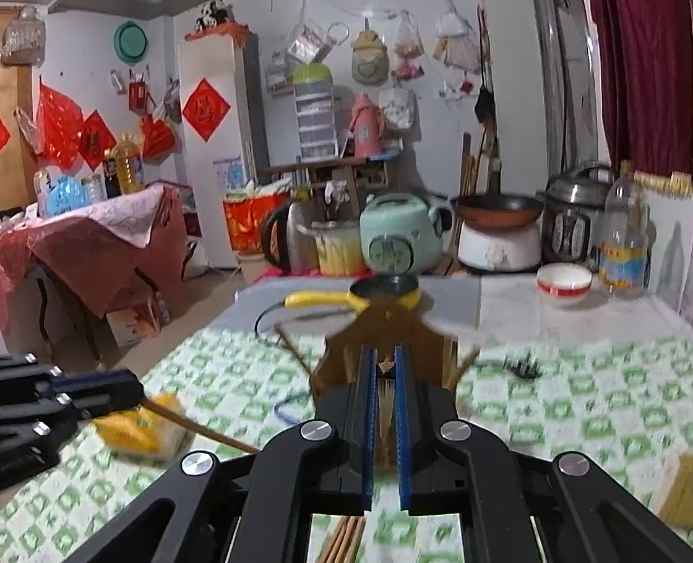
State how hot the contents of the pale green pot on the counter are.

I can't tell the temperature of the contents from a photo.

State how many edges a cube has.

A cube has 12 edges.

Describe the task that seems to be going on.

The robot seems to be handling thin wooden sticks, perhaps chopsticks, around a brown holder on the table.

farther from camera: the bottle near (625,240) or the point at (144,65)?

The point at (144,65)

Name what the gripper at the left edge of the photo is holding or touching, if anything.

A thin wooden stick

Find how much deeper the red-rimmed bowl near (564,284) is than the yellow packet near (139,430) in this image. [centimeters]

24.1 cm

